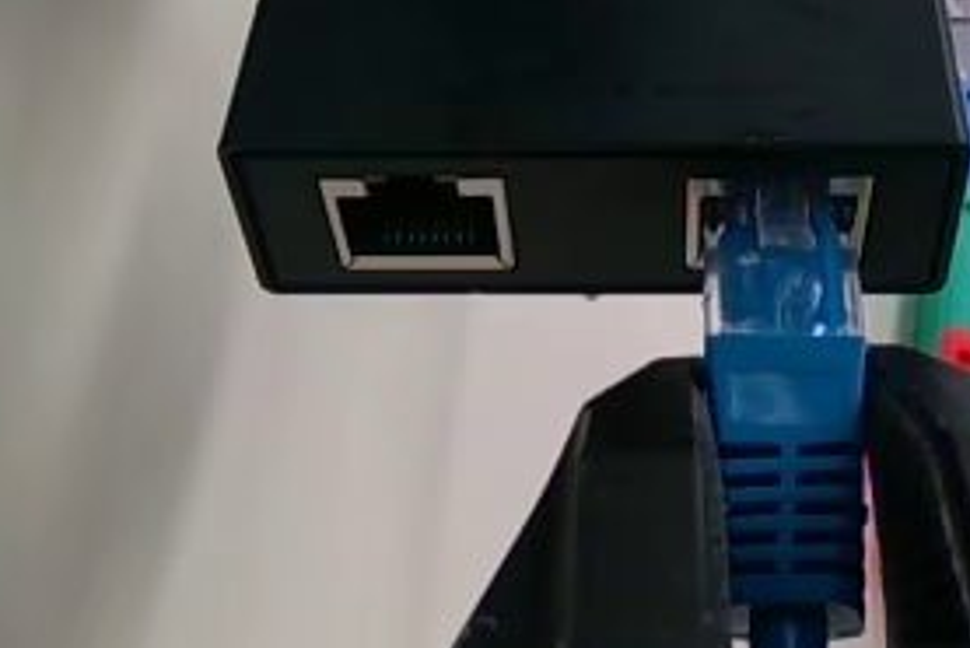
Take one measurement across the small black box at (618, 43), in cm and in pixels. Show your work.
Physical size ≈ 6.3 cm
Edges: (250, 43), (947, 43)
Size in pixels = 947 − 250 = 697 px
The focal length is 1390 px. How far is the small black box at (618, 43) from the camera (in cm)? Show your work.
Distance from the camera = focal length × physical size / size in pixels = 1390 × 6.3 / 697 = 12.6 cm
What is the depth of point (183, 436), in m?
0.25
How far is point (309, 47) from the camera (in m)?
0.12
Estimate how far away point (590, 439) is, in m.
0.09
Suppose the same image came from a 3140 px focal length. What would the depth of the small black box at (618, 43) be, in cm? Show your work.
Distance from the camera = focal length × physical size / size in pixels = 3140 × 6.3 / 697 = 28.4 cm
